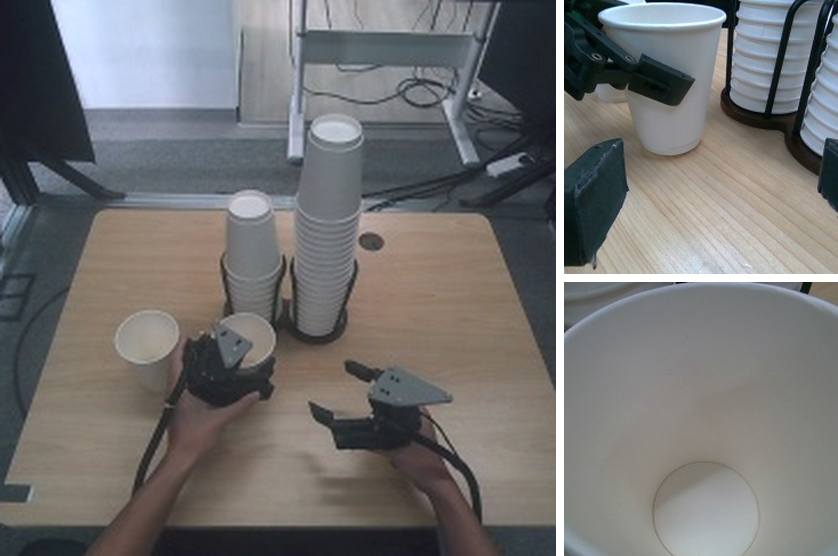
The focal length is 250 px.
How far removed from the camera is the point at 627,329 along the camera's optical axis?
80mm

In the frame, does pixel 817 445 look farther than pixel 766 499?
No

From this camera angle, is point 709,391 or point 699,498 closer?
point 709,391

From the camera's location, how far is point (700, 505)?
12.7cm

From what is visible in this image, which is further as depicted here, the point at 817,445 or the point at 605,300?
the point at 605,300

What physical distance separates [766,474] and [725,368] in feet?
0.16

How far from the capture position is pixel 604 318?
7.6 cm

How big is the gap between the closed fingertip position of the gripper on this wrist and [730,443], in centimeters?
1.8

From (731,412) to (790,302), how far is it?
4.7 cm

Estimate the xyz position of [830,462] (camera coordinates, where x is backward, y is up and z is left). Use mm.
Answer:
(-78, -13, -39)

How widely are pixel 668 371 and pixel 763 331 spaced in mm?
36

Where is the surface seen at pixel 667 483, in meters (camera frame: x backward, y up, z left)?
(-0.135, -0.036, 0.019)

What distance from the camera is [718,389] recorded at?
101 millimetres

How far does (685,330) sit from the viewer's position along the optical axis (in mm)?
86

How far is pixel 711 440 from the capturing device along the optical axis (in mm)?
124

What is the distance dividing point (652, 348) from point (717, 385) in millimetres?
29

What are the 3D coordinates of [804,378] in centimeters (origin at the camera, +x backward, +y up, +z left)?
(-8.3, 1.3, -3.3)

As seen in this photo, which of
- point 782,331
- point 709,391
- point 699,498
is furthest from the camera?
point 699,498

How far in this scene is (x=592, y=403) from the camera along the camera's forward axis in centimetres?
7.8

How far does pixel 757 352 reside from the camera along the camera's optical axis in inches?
3.42

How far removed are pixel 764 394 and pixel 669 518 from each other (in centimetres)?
7.8

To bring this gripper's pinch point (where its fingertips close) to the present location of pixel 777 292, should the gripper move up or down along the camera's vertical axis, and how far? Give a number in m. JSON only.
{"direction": "up", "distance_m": 0.044}

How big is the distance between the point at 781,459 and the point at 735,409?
2.7cm

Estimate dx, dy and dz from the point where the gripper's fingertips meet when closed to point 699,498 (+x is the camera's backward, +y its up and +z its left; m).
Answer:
(-0.016, -0.035, 0.000)

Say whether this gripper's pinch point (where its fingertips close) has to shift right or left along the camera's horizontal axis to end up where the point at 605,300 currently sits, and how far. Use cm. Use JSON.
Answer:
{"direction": "left", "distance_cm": 4.7}

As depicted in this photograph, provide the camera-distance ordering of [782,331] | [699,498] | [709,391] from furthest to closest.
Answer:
[699,498], [709,391], [782,331]

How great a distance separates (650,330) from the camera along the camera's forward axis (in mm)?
83
